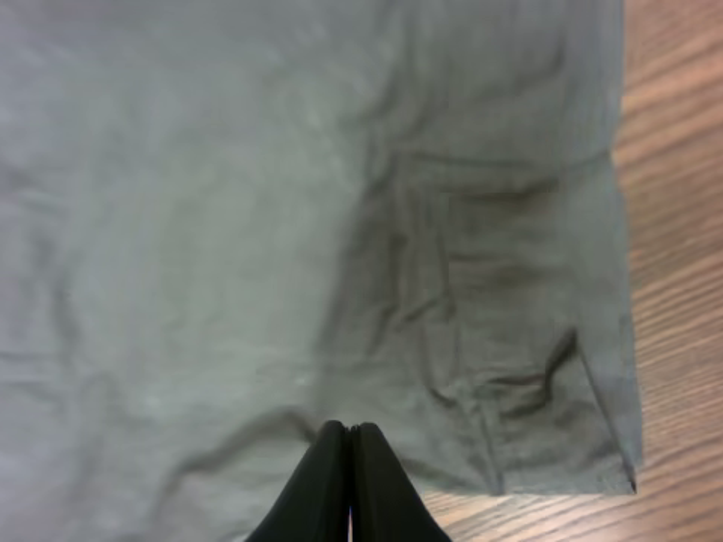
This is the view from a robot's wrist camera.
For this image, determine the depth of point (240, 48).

19.9 centimeters

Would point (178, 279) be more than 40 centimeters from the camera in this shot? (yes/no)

no

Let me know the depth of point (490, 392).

23.3 centimeters

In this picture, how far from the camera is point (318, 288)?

22.8 centimeters

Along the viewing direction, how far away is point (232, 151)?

21.3 centimeters

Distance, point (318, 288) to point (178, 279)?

7.0 centimeters

